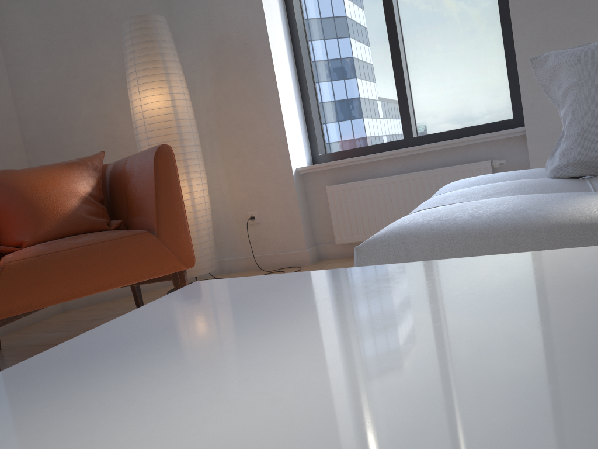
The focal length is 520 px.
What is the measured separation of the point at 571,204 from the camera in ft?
3.38

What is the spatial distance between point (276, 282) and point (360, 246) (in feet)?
1.50

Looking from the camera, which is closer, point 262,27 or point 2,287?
point 2,287

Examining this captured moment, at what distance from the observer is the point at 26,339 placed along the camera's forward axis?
8.42 ft

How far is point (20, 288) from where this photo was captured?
6.05 ft

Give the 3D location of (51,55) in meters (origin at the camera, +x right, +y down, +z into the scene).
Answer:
(-1.46, -0.99, 3.06)

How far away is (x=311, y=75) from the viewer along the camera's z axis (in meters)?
3.45

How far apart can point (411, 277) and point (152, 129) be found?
8.06 ft

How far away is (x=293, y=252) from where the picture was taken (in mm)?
3208

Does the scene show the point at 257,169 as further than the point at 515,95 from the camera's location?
Yes

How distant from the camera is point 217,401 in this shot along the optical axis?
35 centimetres

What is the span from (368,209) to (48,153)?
1.92 meters

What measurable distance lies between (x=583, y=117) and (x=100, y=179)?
80.1 inches

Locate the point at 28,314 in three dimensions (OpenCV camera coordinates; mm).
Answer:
(-1057, 350, 2023)

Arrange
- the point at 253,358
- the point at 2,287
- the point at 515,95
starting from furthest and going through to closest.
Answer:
the point at 515,95 > the point at 2,287 > the point at 253,358

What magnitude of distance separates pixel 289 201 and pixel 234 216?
1.34 ft

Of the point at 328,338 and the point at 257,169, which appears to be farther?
the point at 257,169

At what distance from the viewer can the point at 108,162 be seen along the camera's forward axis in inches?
126

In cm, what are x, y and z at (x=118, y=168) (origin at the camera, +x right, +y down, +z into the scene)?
(-88, -28, 253)

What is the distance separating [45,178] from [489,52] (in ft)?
8.12

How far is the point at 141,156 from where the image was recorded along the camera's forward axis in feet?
7.46

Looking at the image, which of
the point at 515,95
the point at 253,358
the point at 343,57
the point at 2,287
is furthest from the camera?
the point at 343,57

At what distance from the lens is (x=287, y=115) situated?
3155mm
